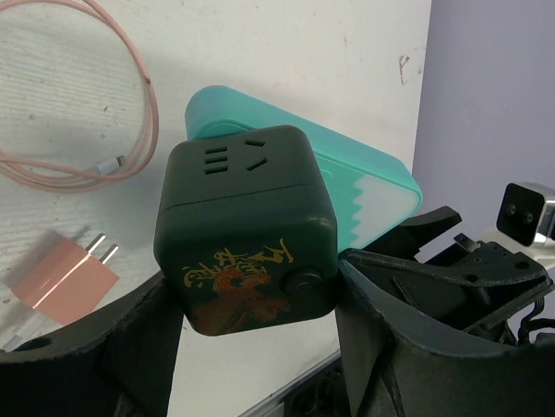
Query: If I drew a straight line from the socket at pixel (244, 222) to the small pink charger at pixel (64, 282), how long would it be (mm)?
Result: 170 millimetres
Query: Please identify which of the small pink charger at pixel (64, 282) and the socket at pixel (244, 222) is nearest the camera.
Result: the socket
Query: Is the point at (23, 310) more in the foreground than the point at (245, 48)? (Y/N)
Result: Y
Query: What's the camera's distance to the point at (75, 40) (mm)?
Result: 223 millimetres
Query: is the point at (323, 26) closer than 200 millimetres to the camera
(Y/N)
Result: N
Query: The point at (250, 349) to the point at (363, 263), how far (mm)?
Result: 234 millimetres
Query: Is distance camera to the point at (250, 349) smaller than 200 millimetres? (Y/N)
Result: N
